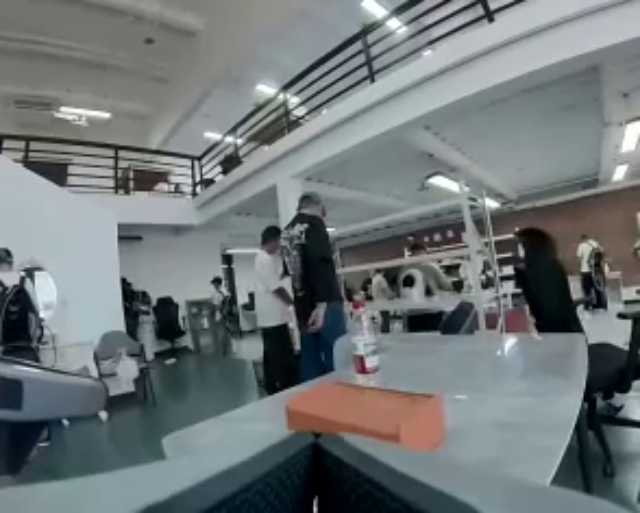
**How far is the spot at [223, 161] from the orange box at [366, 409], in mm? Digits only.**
5308

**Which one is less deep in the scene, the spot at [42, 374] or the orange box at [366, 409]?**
spot at [42, 374]

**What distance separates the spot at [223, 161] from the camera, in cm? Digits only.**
521.0

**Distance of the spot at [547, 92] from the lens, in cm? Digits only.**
272.8

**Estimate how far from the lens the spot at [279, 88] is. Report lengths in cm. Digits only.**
440.2

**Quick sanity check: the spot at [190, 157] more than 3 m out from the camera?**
Yes.

